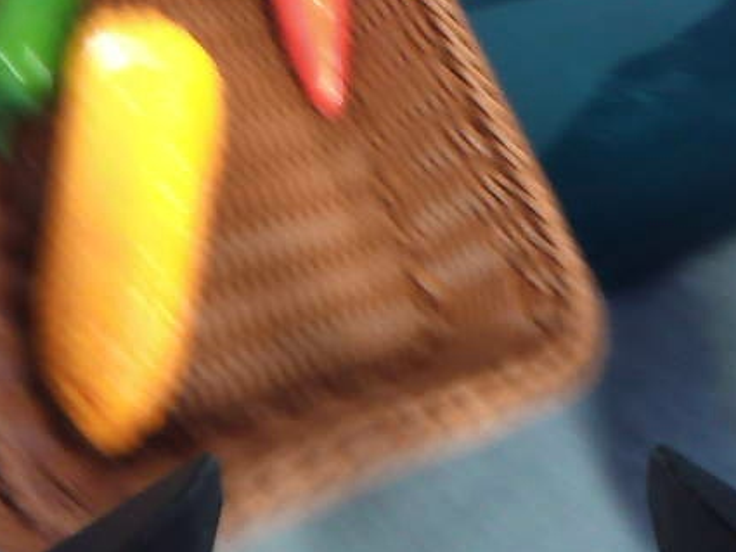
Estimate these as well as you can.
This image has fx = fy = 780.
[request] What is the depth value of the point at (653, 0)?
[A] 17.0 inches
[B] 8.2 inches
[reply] A
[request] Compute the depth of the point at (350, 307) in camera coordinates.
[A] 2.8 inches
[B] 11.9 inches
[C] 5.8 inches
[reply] B
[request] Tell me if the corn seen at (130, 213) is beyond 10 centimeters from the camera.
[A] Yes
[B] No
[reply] A
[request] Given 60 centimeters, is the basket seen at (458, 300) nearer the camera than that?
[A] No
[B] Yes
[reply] B
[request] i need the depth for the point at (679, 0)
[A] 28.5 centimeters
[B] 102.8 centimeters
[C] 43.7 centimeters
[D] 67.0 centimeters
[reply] C
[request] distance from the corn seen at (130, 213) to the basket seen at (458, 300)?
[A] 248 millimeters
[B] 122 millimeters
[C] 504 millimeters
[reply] B
